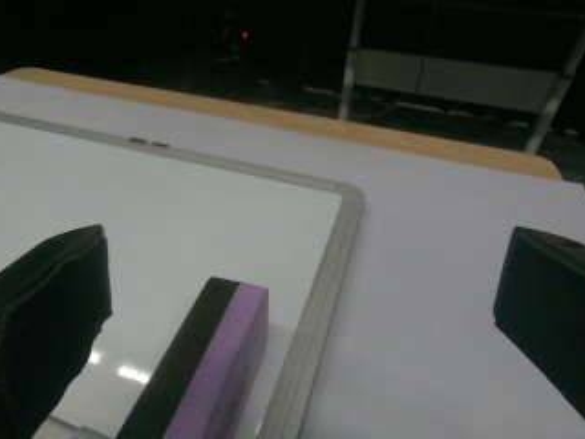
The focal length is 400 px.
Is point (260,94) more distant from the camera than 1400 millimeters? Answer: Yes
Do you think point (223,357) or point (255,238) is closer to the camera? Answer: point (223,357)
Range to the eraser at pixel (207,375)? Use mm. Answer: 148
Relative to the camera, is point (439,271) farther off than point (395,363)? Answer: Yes
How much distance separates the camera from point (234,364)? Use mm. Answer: 155
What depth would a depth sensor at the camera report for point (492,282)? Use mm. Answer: 282
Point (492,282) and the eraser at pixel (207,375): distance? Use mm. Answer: 215
